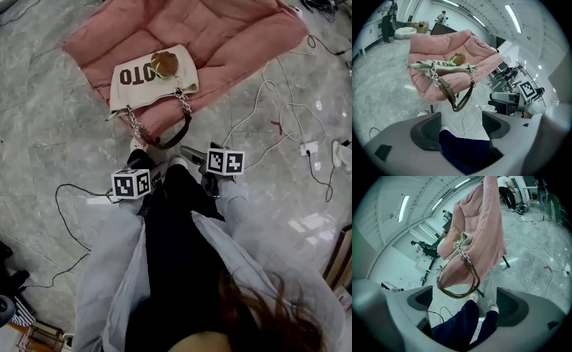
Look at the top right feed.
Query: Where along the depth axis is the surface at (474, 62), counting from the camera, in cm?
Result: ~51.3 cm
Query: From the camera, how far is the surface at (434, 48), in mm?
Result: ~383 mm
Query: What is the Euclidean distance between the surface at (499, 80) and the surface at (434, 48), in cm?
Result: ~237.5 cm
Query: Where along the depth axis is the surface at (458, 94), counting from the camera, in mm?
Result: ~866 mm
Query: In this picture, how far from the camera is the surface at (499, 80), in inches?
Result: ~74.2 in
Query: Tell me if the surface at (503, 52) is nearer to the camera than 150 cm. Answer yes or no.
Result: no
